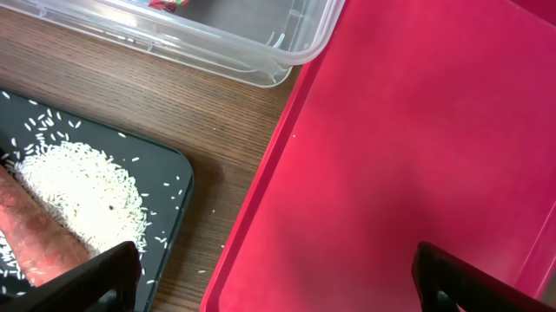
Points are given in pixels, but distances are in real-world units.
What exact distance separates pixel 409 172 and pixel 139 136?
24.1 cm

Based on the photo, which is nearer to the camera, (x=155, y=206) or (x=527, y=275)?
(x=155, y=206)

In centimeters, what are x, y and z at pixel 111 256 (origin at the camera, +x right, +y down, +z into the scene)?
(-4.8, 2.9, 8.0)

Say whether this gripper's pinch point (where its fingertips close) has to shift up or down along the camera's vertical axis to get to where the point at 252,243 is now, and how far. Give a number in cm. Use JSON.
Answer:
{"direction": "down", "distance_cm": 4.5}

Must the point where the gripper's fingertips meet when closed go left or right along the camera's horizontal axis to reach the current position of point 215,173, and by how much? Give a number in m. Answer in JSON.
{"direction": "left", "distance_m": 0.054}

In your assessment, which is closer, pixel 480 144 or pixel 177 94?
pixel 177 94

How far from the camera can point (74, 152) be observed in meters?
0.232

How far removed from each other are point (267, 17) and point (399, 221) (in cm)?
21.9

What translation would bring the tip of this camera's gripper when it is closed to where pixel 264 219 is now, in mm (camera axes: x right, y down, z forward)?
(-12, 23, 158)

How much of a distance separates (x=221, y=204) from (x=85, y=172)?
11.6cm

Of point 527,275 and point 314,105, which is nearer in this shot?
point 314,105

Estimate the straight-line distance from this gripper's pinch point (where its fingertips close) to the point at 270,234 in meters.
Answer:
0.164

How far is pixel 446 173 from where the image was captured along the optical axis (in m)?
0.265

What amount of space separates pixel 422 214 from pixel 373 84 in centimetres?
13.1

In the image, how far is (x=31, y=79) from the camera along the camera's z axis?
0.227 m

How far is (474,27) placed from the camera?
255 millimetres

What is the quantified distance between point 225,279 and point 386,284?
153 mm

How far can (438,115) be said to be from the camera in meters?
0.259

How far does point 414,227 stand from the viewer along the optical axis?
0.876 feet

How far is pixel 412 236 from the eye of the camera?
26.7 cm

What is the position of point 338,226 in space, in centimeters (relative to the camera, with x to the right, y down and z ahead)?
(5.5, 6.4, 26.0)

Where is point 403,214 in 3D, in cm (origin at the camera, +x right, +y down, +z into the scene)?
(11.8, 5.4, 26.5)

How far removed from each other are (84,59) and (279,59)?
0.185 meters

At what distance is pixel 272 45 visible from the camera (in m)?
0.239

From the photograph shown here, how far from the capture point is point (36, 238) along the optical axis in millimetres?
215
